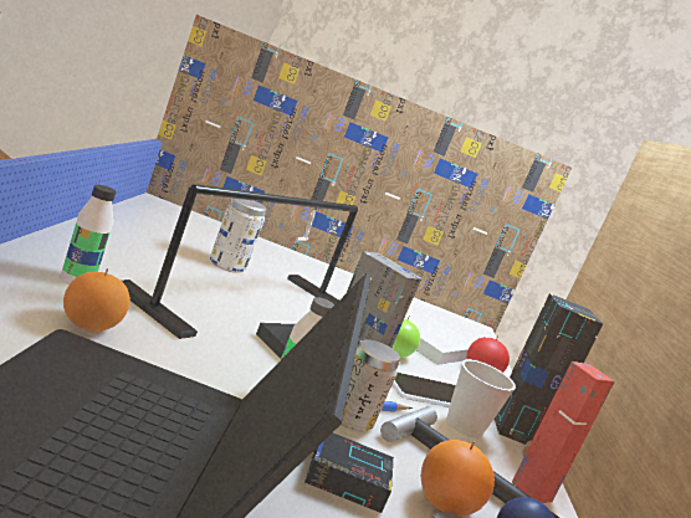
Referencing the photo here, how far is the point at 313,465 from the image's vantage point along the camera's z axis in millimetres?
687

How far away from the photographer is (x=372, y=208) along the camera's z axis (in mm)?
1505

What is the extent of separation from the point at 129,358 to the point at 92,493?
245mm

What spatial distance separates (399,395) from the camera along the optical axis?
0.99 metres

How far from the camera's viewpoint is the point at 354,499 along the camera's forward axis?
0.69 m

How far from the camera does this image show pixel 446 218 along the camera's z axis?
1498 mm

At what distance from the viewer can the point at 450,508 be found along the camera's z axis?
70.9 centimetres

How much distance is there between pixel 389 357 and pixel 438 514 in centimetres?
20.5

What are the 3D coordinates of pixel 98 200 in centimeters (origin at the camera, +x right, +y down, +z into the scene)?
(-34.0, -8.1, 90.8)

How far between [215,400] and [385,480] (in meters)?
0.21

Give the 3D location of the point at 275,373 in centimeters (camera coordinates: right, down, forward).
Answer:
(-7.7, 12.6, 71.9)

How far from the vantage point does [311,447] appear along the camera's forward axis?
1.316 feet

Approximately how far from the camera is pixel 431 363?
3.848 ft

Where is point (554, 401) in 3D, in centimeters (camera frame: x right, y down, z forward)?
(27.0, 18.4, 82.8)

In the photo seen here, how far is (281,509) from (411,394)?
39.0 cm

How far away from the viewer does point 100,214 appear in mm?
909
